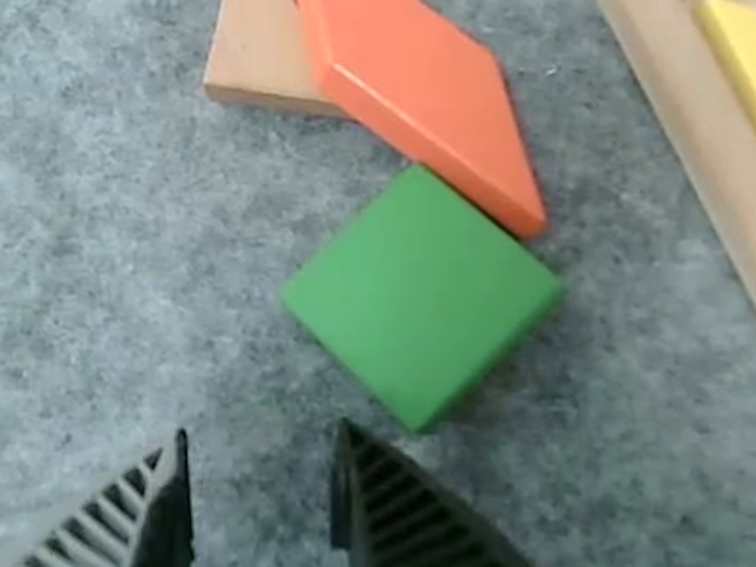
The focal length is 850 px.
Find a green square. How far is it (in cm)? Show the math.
Location: (424, 295)
Endpoints: (346, 368), (493, 221)
Size in pixels = sqrt((493 - 346)^2 + (368 - 221)^2) = 208 px
Physical size: about 3.4 cm
Distance = focal length * physical size / size in pixels = 850 * 3.4 / 208 = 13.9 cm
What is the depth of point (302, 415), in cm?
15.0
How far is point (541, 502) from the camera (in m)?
0.141
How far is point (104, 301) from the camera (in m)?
0.158
